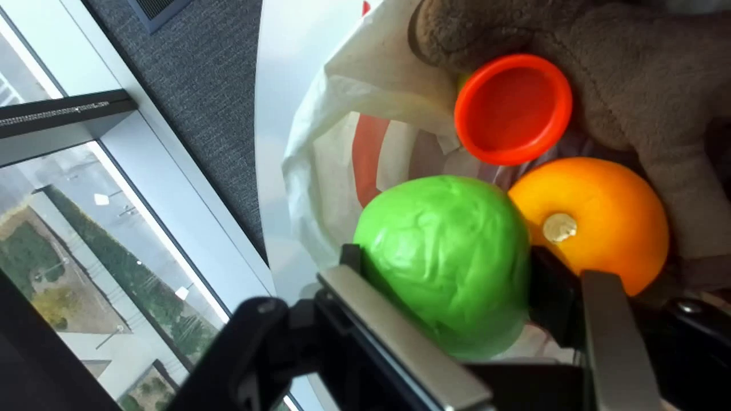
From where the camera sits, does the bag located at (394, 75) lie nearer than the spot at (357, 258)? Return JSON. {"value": false}
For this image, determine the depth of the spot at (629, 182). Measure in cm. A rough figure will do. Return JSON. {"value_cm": 18}
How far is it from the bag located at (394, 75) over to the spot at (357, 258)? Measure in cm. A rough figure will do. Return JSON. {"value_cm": 10}
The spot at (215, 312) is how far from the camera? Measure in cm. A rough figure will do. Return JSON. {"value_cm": 133}
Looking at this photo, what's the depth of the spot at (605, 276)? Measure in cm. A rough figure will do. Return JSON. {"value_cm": 13}
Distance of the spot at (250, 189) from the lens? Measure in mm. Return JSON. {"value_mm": 1164}
